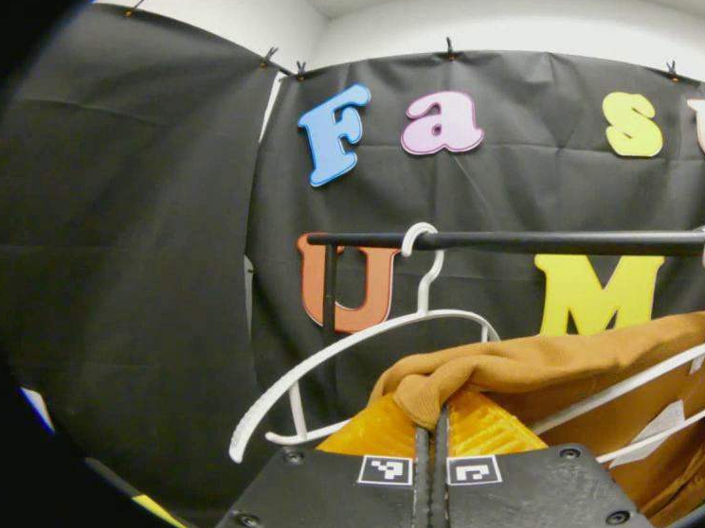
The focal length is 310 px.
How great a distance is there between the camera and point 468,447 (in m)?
0.08

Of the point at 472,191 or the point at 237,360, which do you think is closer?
the point at 472,191

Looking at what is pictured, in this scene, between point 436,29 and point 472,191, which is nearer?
point 472,191

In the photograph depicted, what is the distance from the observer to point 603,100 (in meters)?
0.48

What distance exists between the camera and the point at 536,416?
12.5 centimetres

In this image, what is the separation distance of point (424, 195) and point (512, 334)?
0.43 metres

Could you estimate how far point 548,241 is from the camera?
164mm

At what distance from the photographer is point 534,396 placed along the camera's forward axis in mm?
123

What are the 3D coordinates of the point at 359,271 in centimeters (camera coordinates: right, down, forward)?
(1.6, 2.0, 75.4)

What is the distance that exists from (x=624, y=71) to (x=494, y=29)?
2.722ft

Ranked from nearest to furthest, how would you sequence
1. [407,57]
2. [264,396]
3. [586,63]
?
[264,396]
[586,63]
[407,57]

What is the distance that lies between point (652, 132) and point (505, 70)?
45.6cm

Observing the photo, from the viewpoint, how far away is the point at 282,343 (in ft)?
2.86

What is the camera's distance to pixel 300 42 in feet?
4.47

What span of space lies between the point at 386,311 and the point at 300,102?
2.558 ft

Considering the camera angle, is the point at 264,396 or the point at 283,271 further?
the point at 283,271

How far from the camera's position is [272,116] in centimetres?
87.3

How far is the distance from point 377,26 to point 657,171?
5.458 feet

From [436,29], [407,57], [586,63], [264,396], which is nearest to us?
[264,396]

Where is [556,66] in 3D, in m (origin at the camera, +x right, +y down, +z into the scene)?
(0.513, -0.629, 0.531)

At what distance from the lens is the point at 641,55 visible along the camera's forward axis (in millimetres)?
458

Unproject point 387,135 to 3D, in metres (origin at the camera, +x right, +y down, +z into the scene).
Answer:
(0.074, -0.378, 0.736)

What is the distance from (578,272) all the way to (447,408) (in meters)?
0.62
